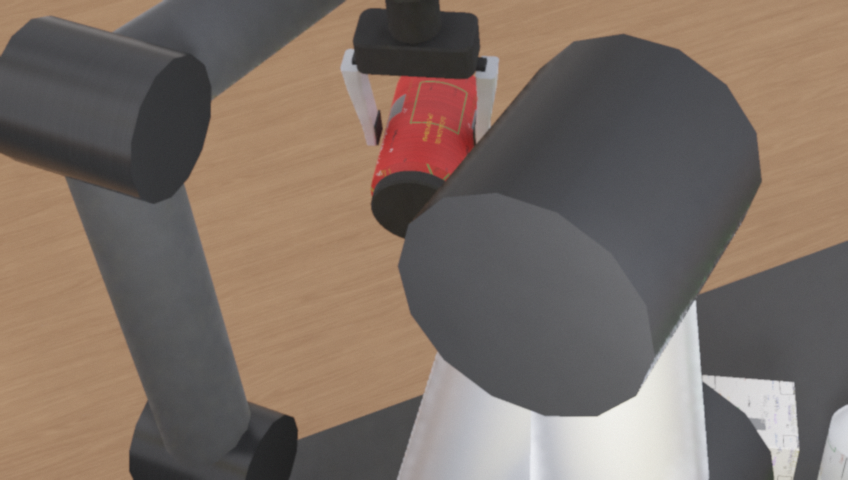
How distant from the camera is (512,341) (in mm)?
659

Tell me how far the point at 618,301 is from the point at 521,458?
14.1cm

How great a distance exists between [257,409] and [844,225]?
5.089 feet

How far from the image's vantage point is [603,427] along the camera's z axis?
0.695 meters

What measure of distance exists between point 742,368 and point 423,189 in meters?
0.321

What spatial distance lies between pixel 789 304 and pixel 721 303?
0.062 m

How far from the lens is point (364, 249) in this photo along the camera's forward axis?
2.525 m

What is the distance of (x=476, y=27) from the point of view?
139.3 cm

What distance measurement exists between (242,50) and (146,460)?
1.136 ft

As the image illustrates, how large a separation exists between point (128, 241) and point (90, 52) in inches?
5.07

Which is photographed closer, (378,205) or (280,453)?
(280,453)

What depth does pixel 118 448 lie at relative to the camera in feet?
7.289

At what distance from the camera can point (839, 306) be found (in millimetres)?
1522

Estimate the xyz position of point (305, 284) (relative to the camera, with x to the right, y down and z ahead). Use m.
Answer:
(-0.175, 0.066, 2.466)

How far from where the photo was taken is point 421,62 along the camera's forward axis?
4.558 feet

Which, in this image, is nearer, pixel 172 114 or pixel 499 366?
pixel 499 366

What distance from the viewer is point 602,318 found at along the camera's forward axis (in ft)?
2.057

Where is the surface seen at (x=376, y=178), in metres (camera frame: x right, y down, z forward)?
(-0.041, -0.054, 1.457)

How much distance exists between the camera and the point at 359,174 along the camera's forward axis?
2.662 metres

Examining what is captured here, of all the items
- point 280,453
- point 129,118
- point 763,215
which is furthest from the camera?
point 763,215

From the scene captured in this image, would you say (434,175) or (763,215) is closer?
(434,175)

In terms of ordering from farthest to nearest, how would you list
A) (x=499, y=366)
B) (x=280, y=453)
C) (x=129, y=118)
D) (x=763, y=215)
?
(x=763, y=215) > (x=280, y=453) > (x=129, y=118) > (x=499, y=366)

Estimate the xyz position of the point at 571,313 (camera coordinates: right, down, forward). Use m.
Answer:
(0.056, 0.028, 0.633)
